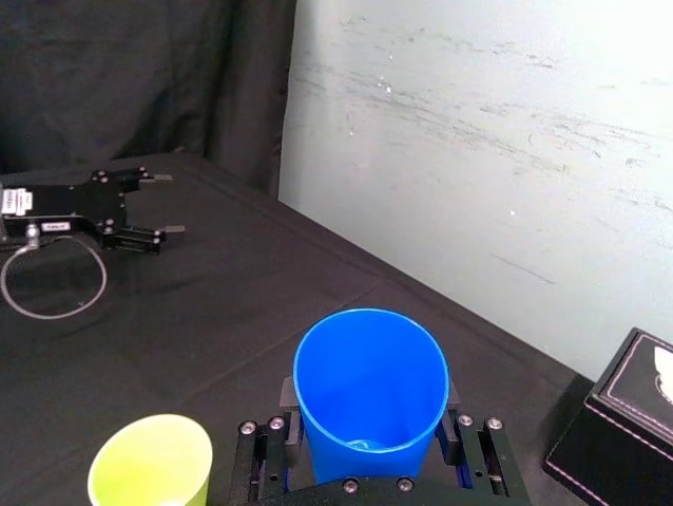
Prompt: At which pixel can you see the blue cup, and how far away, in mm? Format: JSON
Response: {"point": [370, 391], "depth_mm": 184}

